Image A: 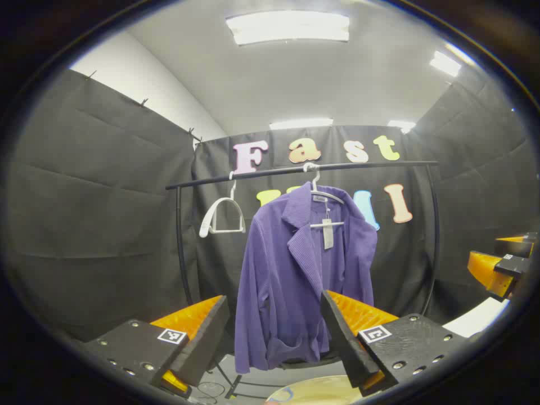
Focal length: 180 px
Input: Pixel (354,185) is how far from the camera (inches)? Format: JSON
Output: {"estimate_in": 39.7}
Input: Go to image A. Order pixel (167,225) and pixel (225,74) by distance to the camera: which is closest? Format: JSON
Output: {"estimate": "pixel (167,225)"}
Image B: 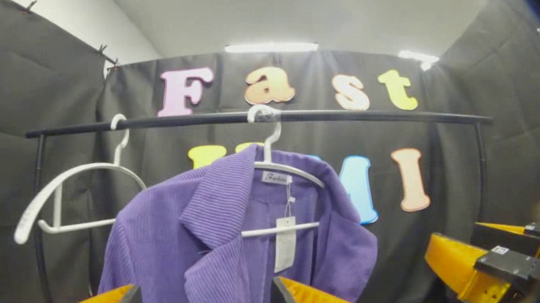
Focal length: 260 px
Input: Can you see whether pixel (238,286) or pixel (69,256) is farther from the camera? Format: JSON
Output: {"estimate": "pixel (69,256)"}
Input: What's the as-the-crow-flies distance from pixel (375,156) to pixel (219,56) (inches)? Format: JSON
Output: {"estimate_in": 37.0}
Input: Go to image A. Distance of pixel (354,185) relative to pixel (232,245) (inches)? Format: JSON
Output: {"estimate_in": 33.0}
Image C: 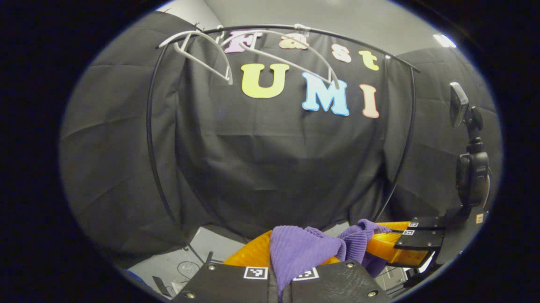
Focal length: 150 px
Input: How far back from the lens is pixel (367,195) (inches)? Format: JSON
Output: {"estimate_in": 40.6}
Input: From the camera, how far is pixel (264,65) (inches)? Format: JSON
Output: {"estimate_in": 33.5}
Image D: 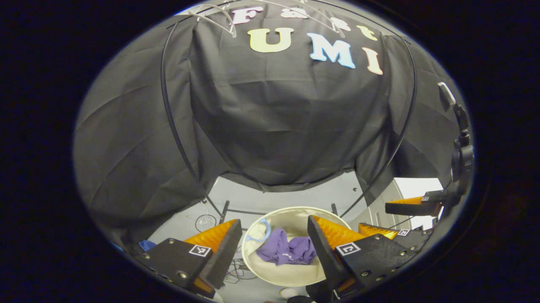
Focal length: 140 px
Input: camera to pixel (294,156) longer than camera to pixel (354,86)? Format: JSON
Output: {"estimate": true}
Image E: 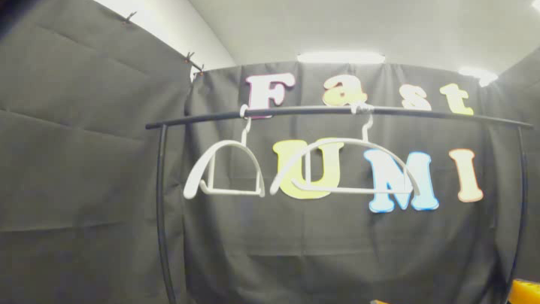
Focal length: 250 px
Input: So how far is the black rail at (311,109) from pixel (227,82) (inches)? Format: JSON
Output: {"estimate_in": 40.6}
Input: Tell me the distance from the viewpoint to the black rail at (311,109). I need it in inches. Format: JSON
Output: {"estimate_in": 17.3}
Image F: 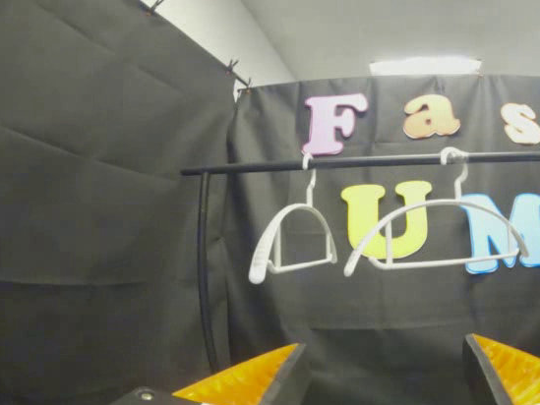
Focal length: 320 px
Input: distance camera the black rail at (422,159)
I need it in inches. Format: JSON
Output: {"estimate_in": 16.3}
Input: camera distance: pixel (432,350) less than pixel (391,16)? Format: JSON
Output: {"estimate": true}
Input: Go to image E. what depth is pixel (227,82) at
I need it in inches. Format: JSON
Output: {"estimate_in": 52.8}
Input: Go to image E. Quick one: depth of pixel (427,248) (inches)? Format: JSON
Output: {"estimate_in": 30.0}
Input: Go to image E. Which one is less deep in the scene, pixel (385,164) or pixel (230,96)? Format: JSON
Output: {"estimate": "pixel (385,164)"}
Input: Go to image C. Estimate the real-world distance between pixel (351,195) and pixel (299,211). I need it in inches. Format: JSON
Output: {"estimate_in": 17.3}
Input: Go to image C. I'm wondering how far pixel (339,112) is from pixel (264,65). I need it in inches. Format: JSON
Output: {"estimate_in": 24.3}
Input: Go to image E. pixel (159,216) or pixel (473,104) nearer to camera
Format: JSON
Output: {"estimate": "pixel (159,216)"}
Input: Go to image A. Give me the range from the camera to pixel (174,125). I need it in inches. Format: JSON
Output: {"estimate_in": 46.7}
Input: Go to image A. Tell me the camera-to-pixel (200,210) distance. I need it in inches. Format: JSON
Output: {"estimate_in": 44.3}
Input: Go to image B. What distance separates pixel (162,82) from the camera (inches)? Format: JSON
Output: {"estimate_in": 44.8}
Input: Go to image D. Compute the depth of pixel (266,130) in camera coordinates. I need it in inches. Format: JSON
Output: {"estimate_in": 34.4}
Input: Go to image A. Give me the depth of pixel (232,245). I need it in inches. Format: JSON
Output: {"estimate_in": 39.0}
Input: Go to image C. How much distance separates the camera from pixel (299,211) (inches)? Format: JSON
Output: {"estimate_in": 40.1}
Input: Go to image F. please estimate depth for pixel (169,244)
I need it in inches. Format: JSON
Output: {"estimate_in": 39.8}
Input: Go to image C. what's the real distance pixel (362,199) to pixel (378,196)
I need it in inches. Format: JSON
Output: {"estimate_in": 5.4}
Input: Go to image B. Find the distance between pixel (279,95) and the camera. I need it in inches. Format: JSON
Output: {"estimate_in": 43.9}
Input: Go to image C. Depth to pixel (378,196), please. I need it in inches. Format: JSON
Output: {"estimate_in": 38.3}
